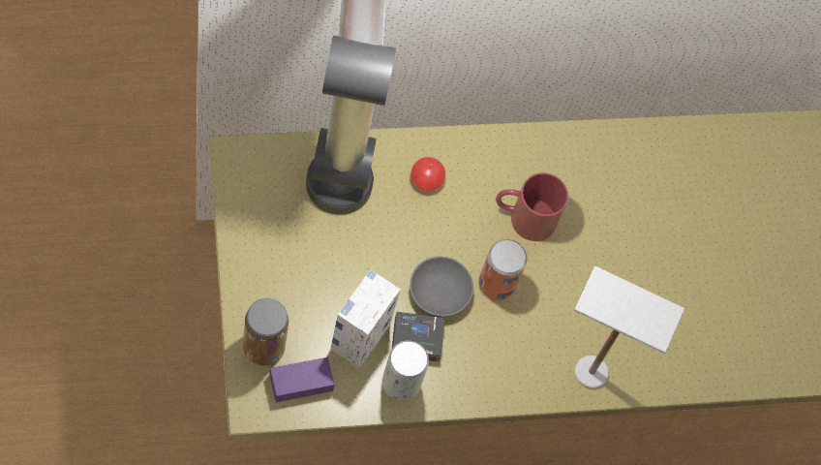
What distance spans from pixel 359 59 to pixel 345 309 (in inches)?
17.52

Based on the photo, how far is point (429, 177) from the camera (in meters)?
3.221

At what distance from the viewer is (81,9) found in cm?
418.1

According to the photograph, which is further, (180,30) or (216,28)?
(180,30)

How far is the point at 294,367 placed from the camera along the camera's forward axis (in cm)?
307.7

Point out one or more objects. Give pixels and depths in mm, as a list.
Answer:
- box (364, 319): 2984 mm

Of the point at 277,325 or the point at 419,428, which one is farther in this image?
the point at 419,428

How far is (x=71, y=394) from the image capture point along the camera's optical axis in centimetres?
382.3

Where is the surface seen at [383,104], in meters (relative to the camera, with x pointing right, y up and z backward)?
(-0.040, 0.193, -2.793)

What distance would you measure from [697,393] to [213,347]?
1159mm

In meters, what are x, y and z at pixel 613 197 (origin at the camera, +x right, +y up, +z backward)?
(0.361, 0.063, -3.305)

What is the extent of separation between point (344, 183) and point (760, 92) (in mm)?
1010

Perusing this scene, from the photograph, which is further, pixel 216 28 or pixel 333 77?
pixel 216 28

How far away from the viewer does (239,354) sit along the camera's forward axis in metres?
3.111

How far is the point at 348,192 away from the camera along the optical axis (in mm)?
3207

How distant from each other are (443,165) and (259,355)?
1.649 feet

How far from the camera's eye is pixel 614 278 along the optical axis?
2908mm

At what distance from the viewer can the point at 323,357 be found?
3.089 m
